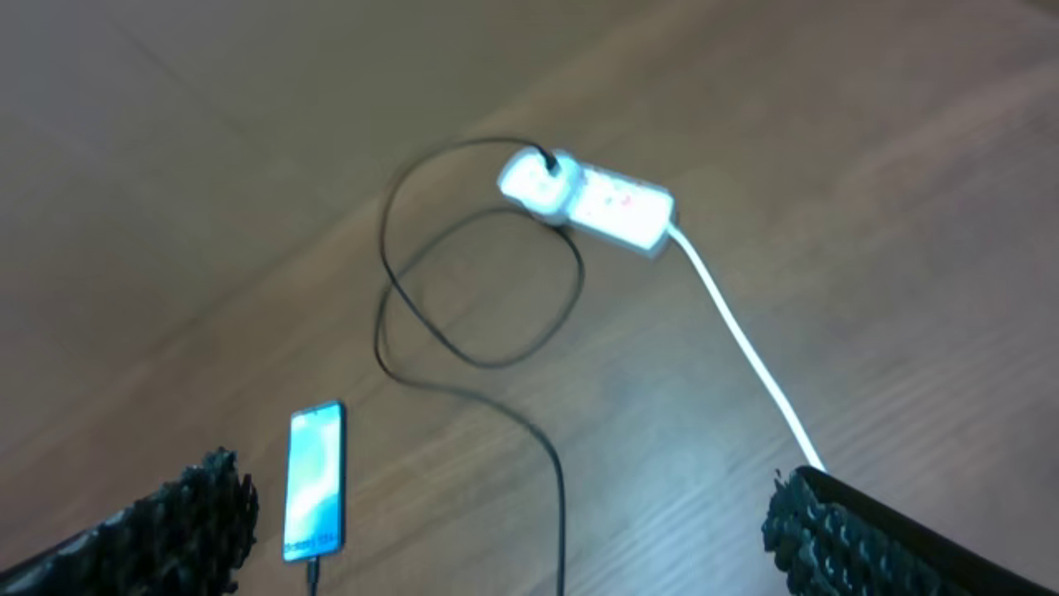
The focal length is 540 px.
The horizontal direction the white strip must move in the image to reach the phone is left.
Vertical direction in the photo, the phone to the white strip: up.
